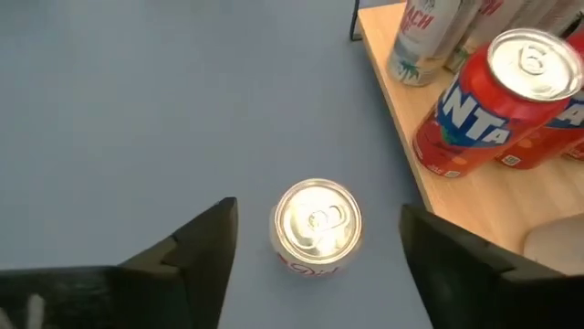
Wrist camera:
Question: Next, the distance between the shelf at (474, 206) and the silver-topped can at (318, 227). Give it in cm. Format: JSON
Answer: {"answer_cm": 16.6}

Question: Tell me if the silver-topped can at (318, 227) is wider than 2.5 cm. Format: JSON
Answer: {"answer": true}

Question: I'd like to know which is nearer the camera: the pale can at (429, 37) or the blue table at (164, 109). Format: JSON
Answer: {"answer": "pale can"}

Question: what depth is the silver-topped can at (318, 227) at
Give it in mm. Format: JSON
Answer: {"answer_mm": 187}

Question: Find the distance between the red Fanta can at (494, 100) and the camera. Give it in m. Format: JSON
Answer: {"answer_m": 0.184}

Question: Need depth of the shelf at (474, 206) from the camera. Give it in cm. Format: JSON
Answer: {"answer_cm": 26.4}

